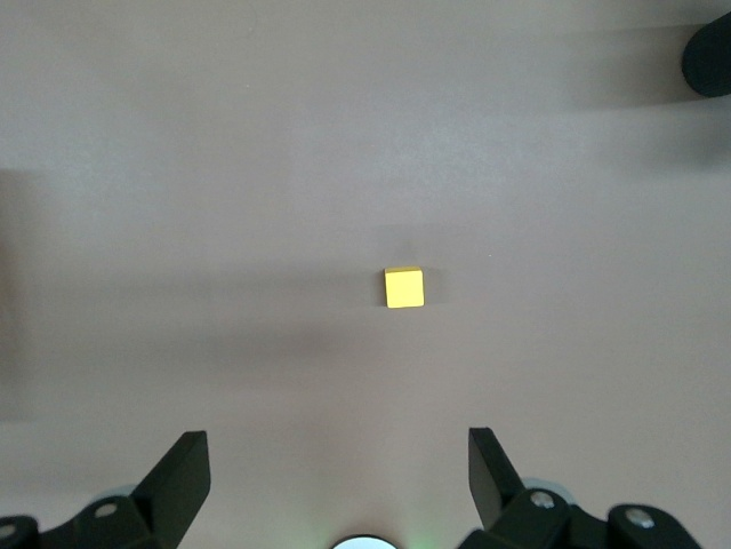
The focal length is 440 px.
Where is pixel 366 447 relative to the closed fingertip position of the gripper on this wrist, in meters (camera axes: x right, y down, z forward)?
(0.007, 0.209, 0.528)

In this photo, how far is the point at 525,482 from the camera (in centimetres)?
69.5

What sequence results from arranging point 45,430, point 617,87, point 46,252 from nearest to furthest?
point 617,87
point 46,252
point 45,430

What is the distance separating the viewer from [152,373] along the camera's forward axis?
0.681 metres

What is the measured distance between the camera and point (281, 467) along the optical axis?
70.2 cm

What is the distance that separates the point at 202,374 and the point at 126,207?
0.272 m

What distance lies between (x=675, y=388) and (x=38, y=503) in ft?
3.392

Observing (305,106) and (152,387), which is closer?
(305,106)

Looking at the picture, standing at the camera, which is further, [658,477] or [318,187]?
[658,477]

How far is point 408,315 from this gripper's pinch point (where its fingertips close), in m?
0.496

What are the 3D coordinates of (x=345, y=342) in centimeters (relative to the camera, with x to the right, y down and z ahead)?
(-3.4, 9.9, 66.4)

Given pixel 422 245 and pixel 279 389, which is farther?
pixel 279 389

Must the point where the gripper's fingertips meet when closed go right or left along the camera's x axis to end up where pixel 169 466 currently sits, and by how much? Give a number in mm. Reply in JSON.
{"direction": "left", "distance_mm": 46}

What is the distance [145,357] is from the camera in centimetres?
67.7

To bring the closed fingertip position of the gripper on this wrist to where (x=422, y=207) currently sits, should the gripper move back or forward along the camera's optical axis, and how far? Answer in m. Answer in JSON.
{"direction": "forward", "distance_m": 0.464}

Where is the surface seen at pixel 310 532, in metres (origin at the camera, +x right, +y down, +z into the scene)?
(-0.096, 0.421, 0.721)

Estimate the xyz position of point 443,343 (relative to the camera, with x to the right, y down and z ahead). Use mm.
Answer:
(112, 100, 660)

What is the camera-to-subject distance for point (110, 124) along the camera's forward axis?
24.36 inches

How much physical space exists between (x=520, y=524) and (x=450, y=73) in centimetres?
60.2

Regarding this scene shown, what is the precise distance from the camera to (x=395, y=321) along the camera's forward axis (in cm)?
65.7

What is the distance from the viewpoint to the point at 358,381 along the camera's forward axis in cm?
67.4

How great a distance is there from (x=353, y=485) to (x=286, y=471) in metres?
0.110

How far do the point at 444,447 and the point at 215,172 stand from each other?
21.21 inches

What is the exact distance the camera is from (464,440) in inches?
26.98

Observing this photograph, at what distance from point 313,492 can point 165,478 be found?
659 millimetres

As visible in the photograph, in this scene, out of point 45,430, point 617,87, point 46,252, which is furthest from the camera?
point 45,430

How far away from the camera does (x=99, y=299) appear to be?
663 millimetres
